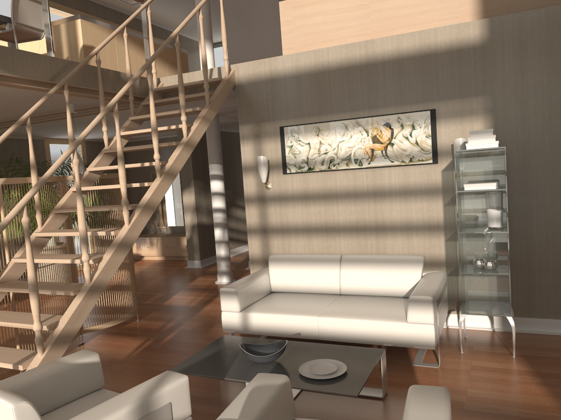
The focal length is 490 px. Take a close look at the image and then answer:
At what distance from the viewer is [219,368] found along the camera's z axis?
10.3 ft

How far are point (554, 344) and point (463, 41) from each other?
8.63 ft

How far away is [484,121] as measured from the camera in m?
4.19

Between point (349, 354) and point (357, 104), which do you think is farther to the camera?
point (357, 104)

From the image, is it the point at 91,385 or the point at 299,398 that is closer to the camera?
the point at 91,385

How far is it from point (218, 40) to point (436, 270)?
1021cm

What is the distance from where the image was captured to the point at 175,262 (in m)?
8.98

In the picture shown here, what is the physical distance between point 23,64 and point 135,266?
5346mm

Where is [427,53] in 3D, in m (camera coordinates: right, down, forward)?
(1.31, -1.40, 4.33)

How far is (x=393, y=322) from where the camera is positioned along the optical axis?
357 centimetres

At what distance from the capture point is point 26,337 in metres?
5.07

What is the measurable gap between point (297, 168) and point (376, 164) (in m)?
0.81

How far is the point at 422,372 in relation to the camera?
354 centimetres

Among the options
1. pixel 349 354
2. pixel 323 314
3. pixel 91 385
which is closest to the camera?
pixel 91 385

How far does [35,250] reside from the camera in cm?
394

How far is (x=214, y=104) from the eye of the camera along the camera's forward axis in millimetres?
4748

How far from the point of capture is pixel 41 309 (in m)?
6.20

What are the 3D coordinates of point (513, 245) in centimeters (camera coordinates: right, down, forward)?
(201, 31, 420)

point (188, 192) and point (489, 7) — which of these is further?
point (188, 192)

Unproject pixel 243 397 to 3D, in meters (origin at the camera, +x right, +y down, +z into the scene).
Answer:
(-0.16, 0.81, 2.08)

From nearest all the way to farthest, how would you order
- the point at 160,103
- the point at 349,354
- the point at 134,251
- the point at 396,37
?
the point at 349,354, the point at 396,37, the point at 160,103, the point at 134,251

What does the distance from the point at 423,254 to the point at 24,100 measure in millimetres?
4381

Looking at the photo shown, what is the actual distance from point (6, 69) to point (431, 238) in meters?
3.90
